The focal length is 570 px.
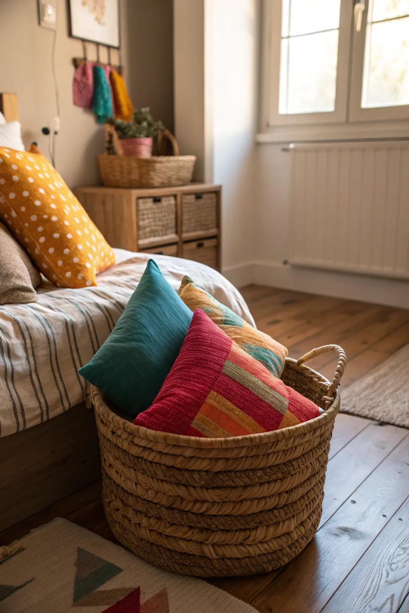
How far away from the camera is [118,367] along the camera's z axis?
113 centimetres

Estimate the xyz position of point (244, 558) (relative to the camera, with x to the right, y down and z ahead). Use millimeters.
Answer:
(75, 475, 1069)

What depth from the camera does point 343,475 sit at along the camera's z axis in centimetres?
149

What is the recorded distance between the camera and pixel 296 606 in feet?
3.42

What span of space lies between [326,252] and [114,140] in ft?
4.36

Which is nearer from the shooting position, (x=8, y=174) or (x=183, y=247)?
(x=8, y=174)

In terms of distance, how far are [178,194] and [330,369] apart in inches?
44.4

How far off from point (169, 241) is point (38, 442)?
1.57 metres

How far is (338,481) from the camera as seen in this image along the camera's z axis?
1463 mm

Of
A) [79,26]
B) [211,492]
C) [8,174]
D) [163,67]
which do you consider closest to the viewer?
[211,492]

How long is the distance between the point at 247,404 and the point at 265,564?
32cm

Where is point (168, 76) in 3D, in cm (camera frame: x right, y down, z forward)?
(-20, -131, 324)

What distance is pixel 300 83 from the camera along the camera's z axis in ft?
10.6

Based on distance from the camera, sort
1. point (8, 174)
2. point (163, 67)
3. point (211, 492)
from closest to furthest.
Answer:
point (211, 492), point (8, 174), point (163, 67)

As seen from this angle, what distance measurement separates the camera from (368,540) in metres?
1.22

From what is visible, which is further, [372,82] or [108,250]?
[372,82]

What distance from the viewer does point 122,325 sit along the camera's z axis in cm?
120

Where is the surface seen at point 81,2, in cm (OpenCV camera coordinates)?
(-57, -139, 261)

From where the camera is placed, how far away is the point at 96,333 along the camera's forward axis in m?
1.35

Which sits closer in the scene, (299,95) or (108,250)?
(108,250)

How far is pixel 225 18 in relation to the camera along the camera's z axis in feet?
10.0

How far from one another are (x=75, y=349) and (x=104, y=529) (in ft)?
1.32

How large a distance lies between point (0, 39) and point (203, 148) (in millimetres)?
1137
